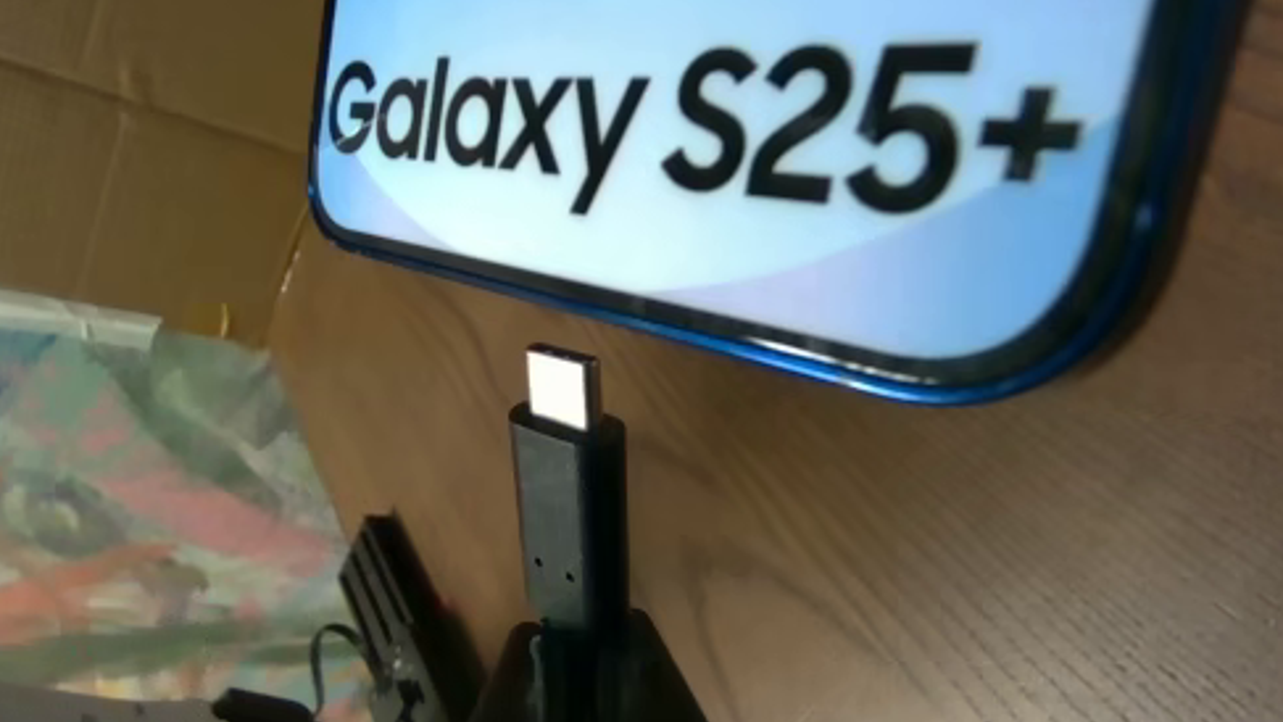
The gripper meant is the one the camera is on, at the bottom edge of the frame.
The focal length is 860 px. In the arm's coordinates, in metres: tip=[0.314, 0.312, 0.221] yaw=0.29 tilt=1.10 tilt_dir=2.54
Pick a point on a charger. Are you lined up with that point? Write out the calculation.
Charger: pixel (573, 496)
Spot straight below the gripper: (1204, 681)
Error right in the image ≈ 0.011 m (as if seen from straight overhead; perspective puts the point's pixel left of the landing spot)
Error up in the image ≈ 0.019 m
Image right, in the arm's axes = (cos(yaw), sin(yaw)) = (cos(0.29), sin(0.29)) = (0.958, 0.286)
Image up, in the arm's axes = (-sin(yaw), cos(yaw)) = (-0.286, 0.958)
Move = error right × image right + error up × image up = 0.011 × (0.958, 0.286) + 0.019 × (-0.286, 0.958) = (0.005, 0.021) m
Goal = tip + move = (0.314, 0.312) + (0.005, 0.021) = (0.319, 0.333) m
Length of the move = √(0.005² + 0.021²) = 0.022 m
Lined up (within 0.02 m)? 0.022 ≥ 0.02, so no
